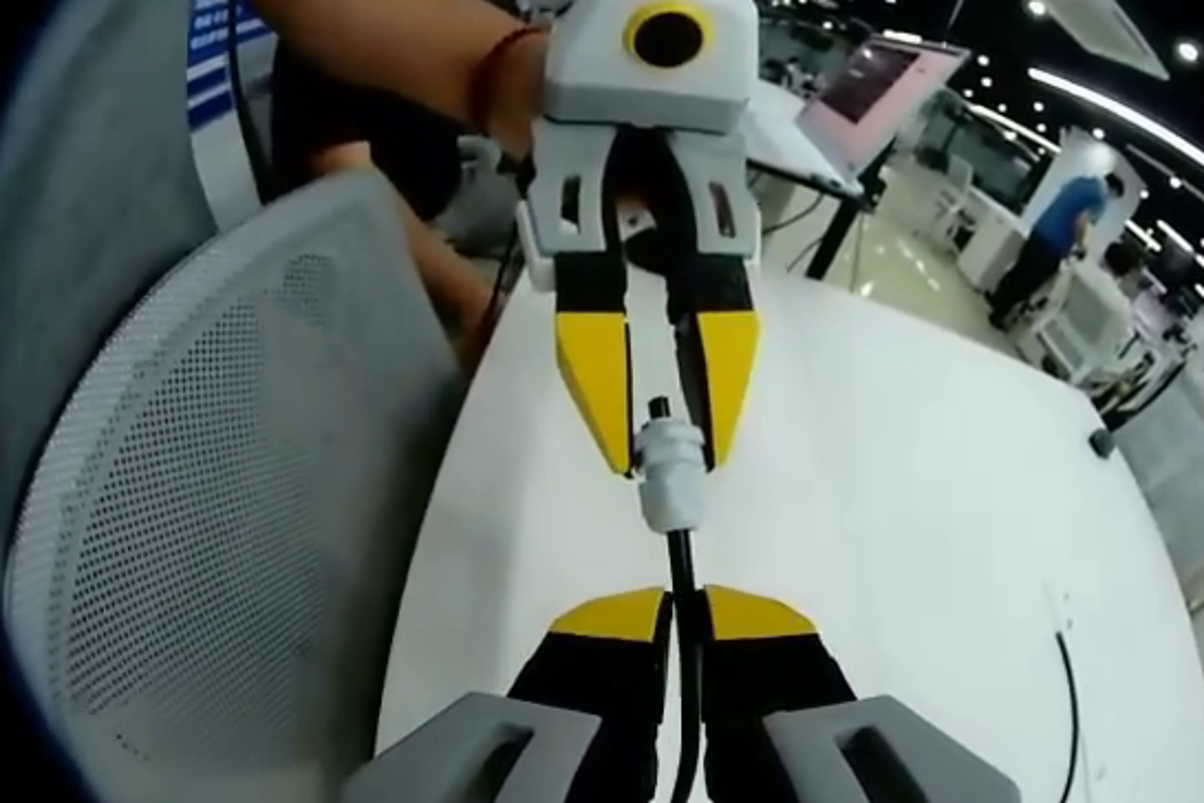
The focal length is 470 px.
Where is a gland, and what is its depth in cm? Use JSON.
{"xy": [669, 464], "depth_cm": 12.7}
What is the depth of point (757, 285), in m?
0.57
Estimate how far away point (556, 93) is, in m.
0.14
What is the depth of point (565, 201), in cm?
15.2
